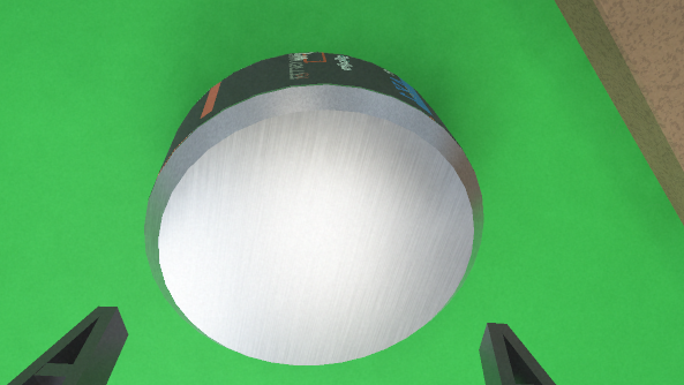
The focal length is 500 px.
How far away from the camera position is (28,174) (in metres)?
0.14

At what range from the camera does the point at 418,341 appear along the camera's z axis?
0.19m

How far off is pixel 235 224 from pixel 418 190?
4.3cm

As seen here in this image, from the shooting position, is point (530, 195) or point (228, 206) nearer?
point (228, 206)

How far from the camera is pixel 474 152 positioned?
0.15 meters

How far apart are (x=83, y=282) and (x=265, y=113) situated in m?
0.10

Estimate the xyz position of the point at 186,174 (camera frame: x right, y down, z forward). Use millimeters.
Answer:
(-33, -4, 108)

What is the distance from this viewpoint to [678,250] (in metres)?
0.18

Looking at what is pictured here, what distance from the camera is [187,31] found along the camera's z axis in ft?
0.41

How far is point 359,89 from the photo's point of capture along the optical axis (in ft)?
0.35

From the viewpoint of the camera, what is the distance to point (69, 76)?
5.07 inches

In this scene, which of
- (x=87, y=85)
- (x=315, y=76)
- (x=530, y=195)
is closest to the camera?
(x=315, y=76)

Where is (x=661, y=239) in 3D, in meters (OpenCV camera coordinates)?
(0.116, 0.017, 0.180)

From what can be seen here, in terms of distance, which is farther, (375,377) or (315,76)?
(375,377)

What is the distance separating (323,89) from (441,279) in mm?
60

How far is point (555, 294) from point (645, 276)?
0.116ft

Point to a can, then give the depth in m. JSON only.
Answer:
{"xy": [312, 211], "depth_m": 0.116}

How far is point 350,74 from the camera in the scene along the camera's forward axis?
4.49 inches
